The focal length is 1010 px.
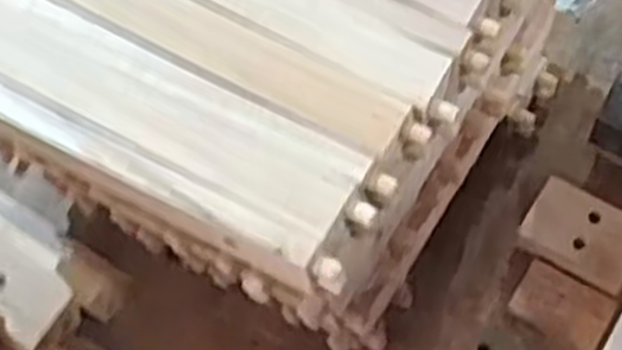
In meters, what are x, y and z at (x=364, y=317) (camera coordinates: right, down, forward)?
(0.030, 0.080, 0.566)

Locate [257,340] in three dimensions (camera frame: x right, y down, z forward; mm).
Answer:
(-35, 111, 681)

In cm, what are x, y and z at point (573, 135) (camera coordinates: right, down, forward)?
(18.3, -2.8, 68.9)

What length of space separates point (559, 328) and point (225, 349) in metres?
0.222

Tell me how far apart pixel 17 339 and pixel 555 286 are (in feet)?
1.113

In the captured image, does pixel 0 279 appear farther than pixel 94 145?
Yes

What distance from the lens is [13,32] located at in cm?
55.5

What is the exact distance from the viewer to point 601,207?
0.647 m

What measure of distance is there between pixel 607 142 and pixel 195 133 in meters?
0.282

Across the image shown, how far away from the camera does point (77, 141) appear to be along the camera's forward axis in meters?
0.527

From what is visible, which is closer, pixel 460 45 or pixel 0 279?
pixel 460 45

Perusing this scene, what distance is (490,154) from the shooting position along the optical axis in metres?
0.701

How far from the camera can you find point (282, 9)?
21.25 inches

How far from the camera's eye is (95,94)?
53.6 cm

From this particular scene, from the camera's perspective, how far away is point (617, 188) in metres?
0.688

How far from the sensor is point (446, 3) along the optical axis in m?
0.529

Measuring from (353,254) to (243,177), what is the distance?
71mm

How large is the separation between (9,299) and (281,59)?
0.817 ft

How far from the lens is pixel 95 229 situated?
2.345 feet

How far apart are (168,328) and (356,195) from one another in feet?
0.790
